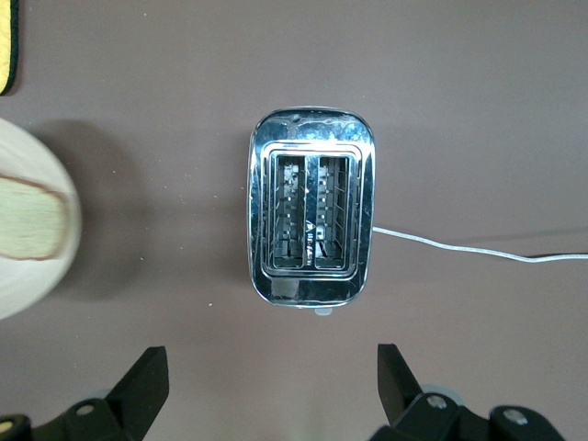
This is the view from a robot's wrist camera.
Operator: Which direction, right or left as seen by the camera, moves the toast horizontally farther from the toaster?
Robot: left
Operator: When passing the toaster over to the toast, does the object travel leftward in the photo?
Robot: yes
